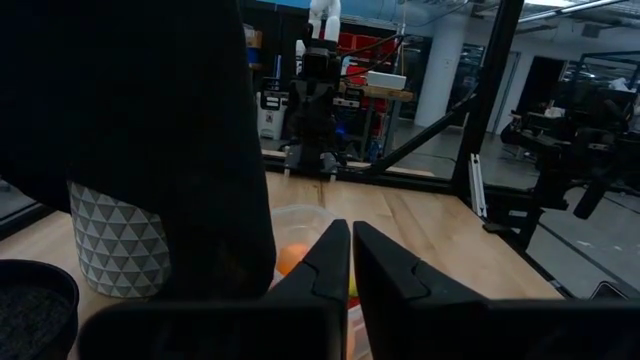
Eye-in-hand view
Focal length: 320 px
estimated depth of the point at column 577, row 75:
4.62 meters.
how much farther the point at column 379, row 127 is than the point at column 418, row 240:
3.03 meters.
the point at column 512, row 278 depth estimate:
0.47 meters.
depth at the point at column 508, row 105:
4.89 meters.
camera-to-point at column 402, row 87 distance:
2.88 meters.
the point at column 297, row 147 camera range:
0.82 meters.
measured distance the point at column 508, row 105 to the point at column 577, row 75:
0.96 meters.
